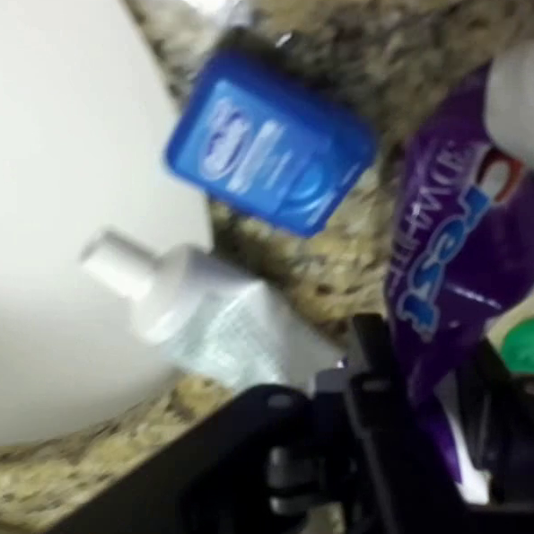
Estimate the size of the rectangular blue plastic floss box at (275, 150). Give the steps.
True size ≈ 4.9 cm
Opposite edges: (189, 104), (349, 190)
Size in the image = √((349 − 189)² + (190 − 104)²) = 182 px
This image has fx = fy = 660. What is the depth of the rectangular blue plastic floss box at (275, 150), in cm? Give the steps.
Depth = focal length × true size / size in the image = 660 × 4.9 / 182 = 17.8 cm
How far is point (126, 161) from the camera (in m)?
0.208
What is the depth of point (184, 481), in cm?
9.7
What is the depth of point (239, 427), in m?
0.111
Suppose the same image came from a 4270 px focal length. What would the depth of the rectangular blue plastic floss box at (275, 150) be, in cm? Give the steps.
Depth = focal length × true size / size in the image = 4270 × 4.9 / 182 = 115.0 cm
